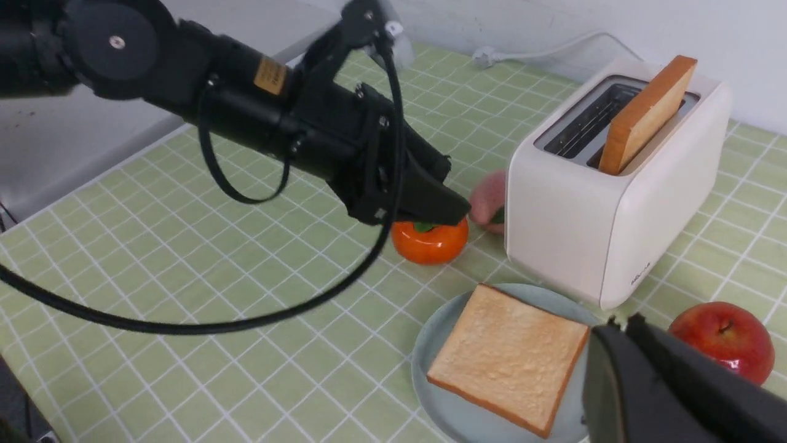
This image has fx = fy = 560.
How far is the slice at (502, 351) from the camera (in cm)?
51.1
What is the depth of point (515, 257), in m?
0.58
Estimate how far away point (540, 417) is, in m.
0.47
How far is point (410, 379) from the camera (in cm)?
55.2
